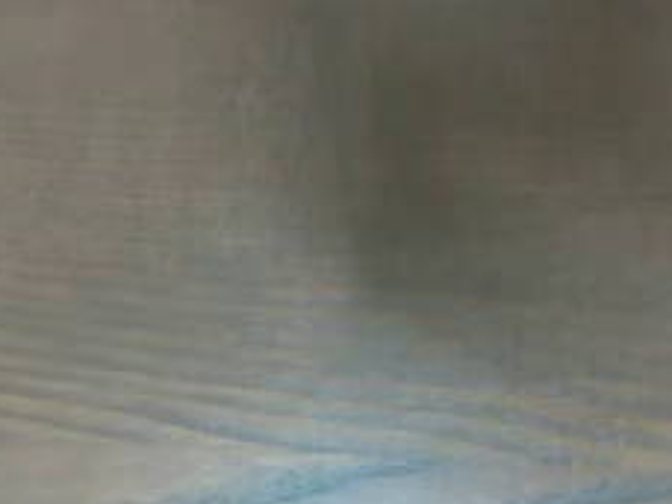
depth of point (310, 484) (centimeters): 30.2
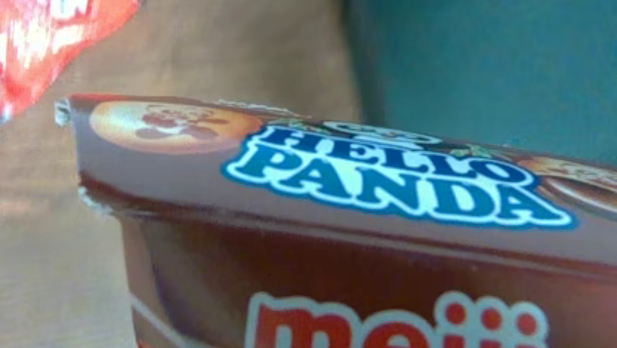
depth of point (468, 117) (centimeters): 28.9
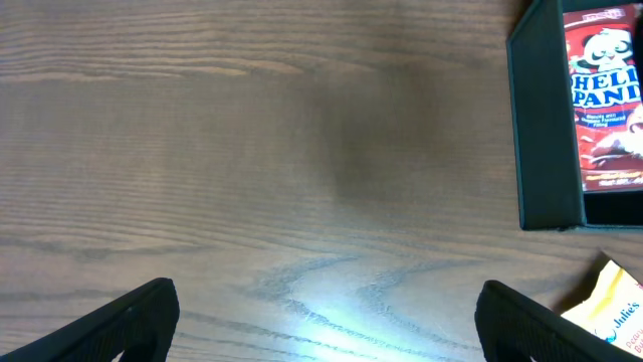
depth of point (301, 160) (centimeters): 32.0
